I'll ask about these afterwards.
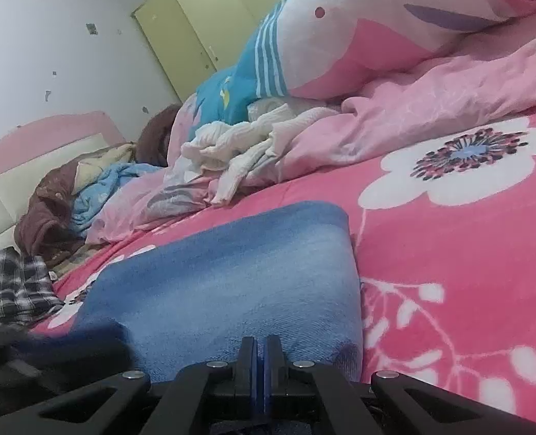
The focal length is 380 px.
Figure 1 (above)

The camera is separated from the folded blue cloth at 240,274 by 241 mm.
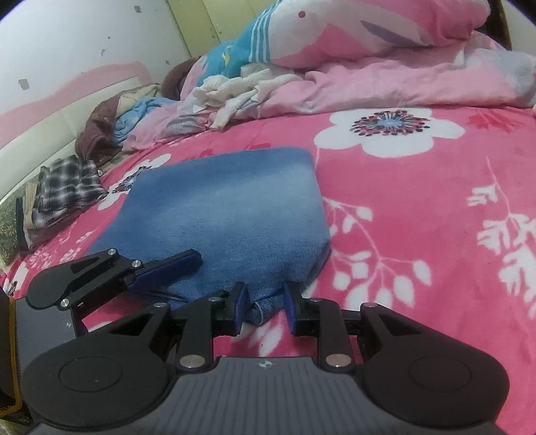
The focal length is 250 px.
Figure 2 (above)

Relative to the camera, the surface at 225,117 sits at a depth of 613 mm.
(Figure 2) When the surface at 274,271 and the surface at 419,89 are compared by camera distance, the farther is the surface at 419,89.
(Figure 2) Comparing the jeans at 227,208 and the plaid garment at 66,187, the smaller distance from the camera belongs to the jeans.
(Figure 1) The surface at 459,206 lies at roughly 264 mm from the camera.
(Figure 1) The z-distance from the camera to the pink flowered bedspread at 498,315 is 140 mm.
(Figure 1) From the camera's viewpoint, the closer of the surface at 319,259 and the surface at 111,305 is the surface at 319,259.
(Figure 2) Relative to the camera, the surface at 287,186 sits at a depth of 223 mm.
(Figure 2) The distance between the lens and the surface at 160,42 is 1517 mm.
